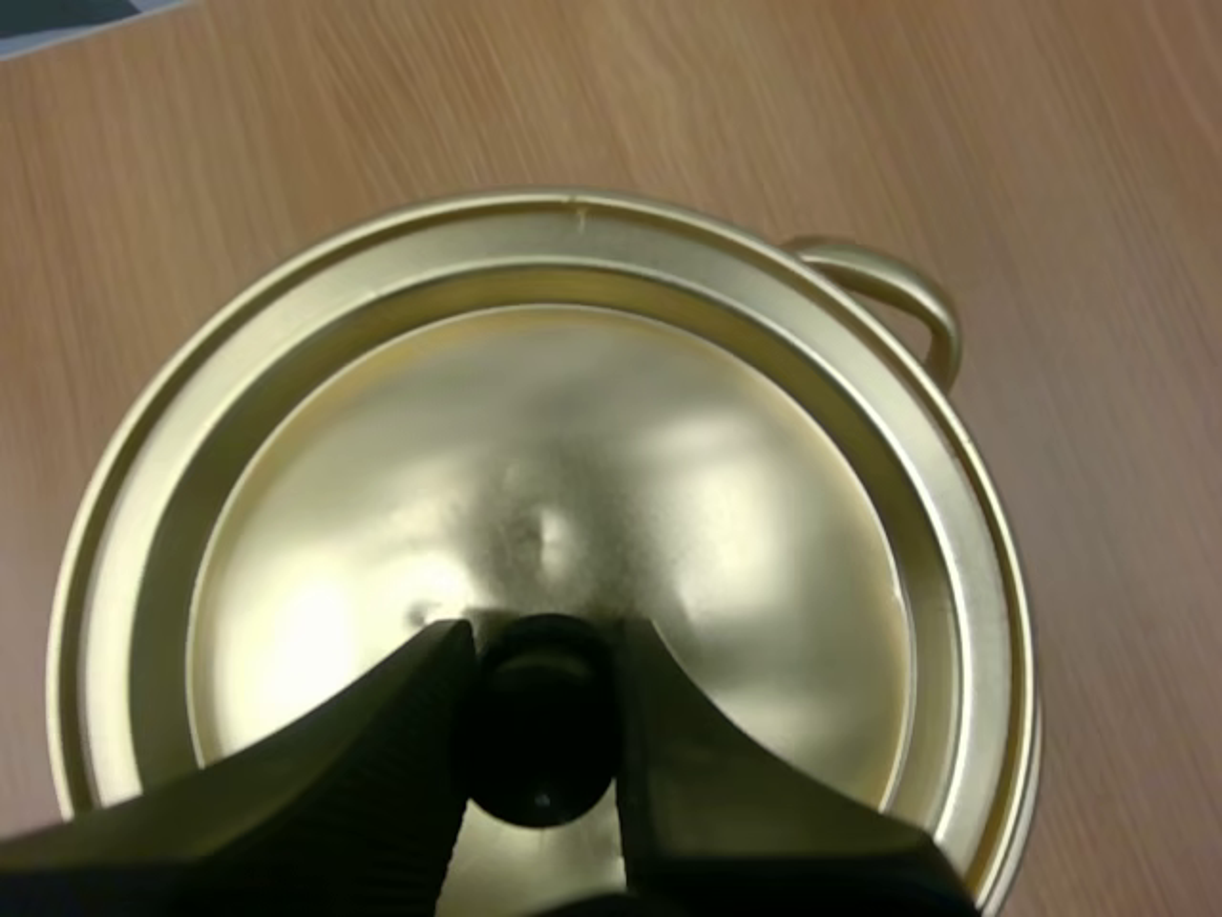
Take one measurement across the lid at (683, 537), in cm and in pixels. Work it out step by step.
Actual size: about 17.1 cm
Opposite edges: (95, 479), (1016, 571)
Size in pixels = sqrt((1016 - 95)^2 + (571 - 479)^2) = 926 px
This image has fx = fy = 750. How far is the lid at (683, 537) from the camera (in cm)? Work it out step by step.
Distance = focal length * actual size / size in pixels = 750 * 17.1 / 926 = 13.8 cm
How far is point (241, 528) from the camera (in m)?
0.14
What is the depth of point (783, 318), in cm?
14.2
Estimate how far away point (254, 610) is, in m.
0.14
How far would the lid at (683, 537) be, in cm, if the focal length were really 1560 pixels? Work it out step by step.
Distance = focal length * actual size / size in pixels = 1560 * 17.1 / 926 = 28.8 cm
